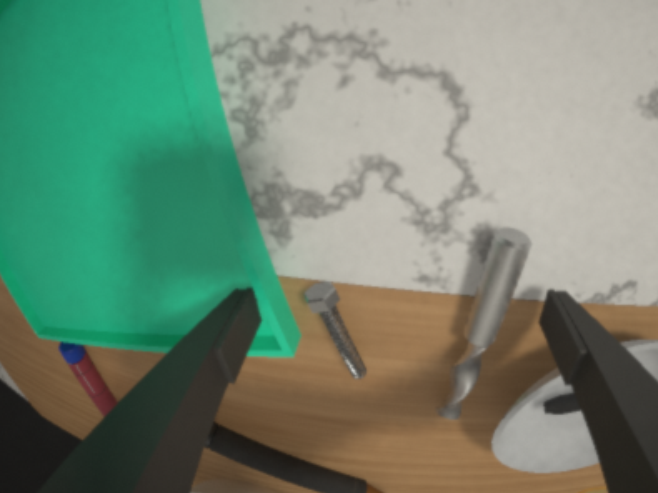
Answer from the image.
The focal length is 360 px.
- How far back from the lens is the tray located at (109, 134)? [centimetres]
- 9.8 cm.
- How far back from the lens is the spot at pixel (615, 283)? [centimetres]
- 9.0 cm.
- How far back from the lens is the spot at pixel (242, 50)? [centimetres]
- 8.2 cm.
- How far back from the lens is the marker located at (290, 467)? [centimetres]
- 17.2 cm.
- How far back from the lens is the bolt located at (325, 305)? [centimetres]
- 10.4 cm.
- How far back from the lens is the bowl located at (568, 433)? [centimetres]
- 12.6 cm.
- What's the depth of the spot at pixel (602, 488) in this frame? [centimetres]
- 16.7 cm.
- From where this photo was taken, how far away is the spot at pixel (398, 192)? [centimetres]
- 9.2 cm.
